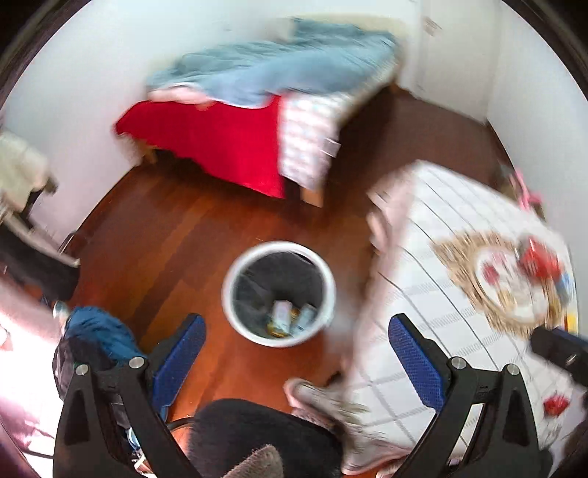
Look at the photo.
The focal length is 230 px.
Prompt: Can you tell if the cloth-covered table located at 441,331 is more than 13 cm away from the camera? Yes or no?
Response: yes

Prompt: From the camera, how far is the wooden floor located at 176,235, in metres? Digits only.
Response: 0.941

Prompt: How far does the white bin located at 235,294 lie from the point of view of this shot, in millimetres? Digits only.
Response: 508

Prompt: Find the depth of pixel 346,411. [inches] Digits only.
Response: 8.5

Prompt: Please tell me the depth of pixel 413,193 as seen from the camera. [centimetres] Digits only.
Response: 39.6

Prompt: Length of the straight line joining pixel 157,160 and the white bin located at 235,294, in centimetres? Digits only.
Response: 147.5

